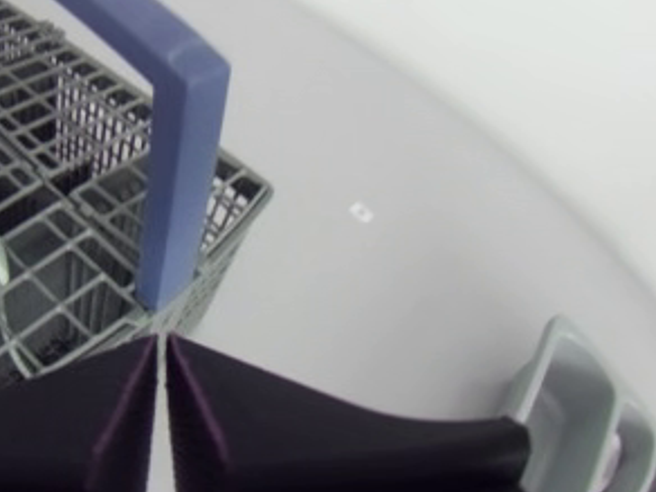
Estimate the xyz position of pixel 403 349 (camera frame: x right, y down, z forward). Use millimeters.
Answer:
(55, 72, 355)

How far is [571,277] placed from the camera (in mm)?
505

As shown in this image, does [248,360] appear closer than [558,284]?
Yes

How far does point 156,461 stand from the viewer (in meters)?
0.238

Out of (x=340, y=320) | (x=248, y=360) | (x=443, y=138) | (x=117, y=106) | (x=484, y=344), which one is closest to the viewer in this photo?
(x=117, y=106)

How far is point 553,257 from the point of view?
1.677ft

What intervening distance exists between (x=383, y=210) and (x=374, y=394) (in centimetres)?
16.9

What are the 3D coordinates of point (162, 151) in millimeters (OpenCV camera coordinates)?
(-39, -23, 117)

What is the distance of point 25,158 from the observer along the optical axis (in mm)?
174

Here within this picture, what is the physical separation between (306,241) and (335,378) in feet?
0.354

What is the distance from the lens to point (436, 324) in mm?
382

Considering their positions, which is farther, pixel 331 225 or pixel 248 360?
pixel 331 225

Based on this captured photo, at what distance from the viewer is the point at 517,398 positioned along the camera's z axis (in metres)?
0.303

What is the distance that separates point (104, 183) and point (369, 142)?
0.342 meters

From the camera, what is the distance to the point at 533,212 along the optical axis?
546mm

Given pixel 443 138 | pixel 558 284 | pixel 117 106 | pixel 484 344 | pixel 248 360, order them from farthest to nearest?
pixel 443 138, pixel 558 284, pixel 484 344, pixel 248 360, pixel 117 106

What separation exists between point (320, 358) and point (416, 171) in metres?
0.240

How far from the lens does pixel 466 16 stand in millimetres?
553

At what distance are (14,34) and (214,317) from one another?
8.02 inches

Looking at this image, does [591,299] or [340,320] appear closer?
[340,320]

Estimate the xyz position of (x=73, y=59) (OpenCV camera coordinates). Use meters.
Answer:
(-0.126, -0.097, 0.225)

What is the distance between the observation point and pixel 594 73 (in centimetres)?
50.6

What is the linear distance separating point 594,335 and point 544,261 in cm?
9.3
